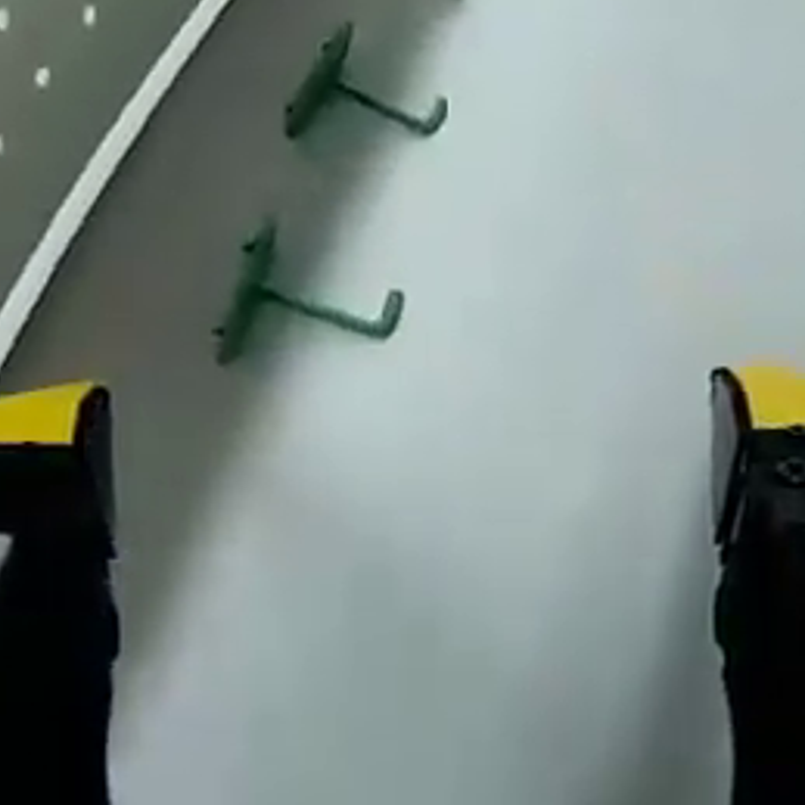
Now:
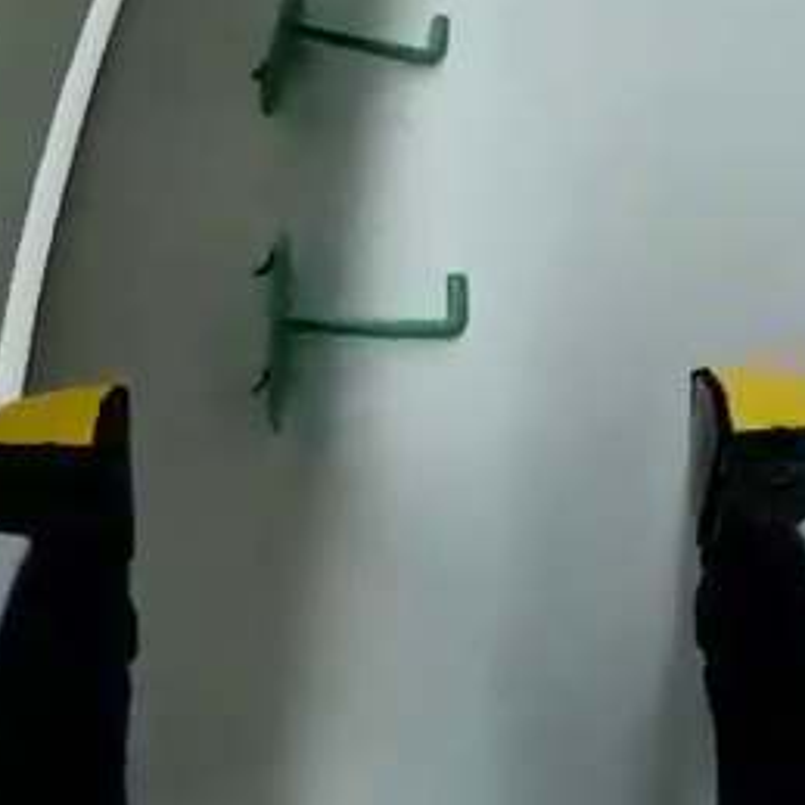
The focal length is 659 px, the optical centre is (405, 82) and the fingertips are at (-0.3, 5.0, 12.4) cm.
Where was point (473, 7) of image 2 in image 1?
[478, 97]
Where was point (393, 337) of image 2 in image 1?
[336, 323]
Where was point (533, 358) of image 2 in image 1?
[441, 370]
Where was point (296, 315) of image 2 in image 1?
[268, 286]
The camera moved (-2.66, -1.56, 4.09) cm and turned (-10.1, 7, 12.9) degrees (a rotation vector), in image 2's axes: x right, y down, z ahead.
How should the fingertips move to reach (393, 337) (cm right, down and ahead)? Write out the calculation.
Same point in image 1: (336, 323)
Lens distortion: small
Corrected for the turn = (336, 323) rotated by (10.1, -7, -12.9) degrees = (301, 219)
Shift in y = 219 − 337 = -118 px
Pixels from centre = 219 − 82 = 137 px
Depth = (focal length × move down − pixels from centre × move ahead) / shift = (659 × (-1.56) − 137 × 4.09) / (-118) = (-1028.04 − 560.33) / (-118) = -1588.37 / (-118) = 13.5 cm
Right of the camera ≈ -0.3 cm
Down from the camera ≈ 5.5 cm
From the fingertips = (right, down, depth) − fingertips = (-0.3, 5.5, 13.5) − (-0.3, 5.0, 12.4) = (0.0, 0.5, 1.1) cm
Between the fingers? maybe
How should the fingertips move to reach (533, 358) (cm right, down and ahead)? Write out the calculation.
Same point in image 1: (441, 370)
Lens distortion: large, but it mostly cancels out here
Corrected for the turn = (441, 370) rotated by (10.1, -7, -12.9) degrees = (408, 235)
Shift in x = 408 − 533 = -125 px
Pixels from centre = 408 − 405 = 3 px
Depth = (focal length × move right − pixels from centre × move ahead) / shift = (659 × (-2.66) − 3 × 4.09) / (-125) = (-1752.94 − 12.27) / (-125) = -1765.21 / (-125) = 14.1 cm
Right of the camera ≈ 2.9 cm
Down from the camera ≈ 6.4 cm
From the fingertips = (right, down, depth) − fingertips = (2.9, 6.4, 14.1) − (-0.3, 5.0, 12.4) = (3.2, 1.4, 1.7) cm
Between the fingers? no
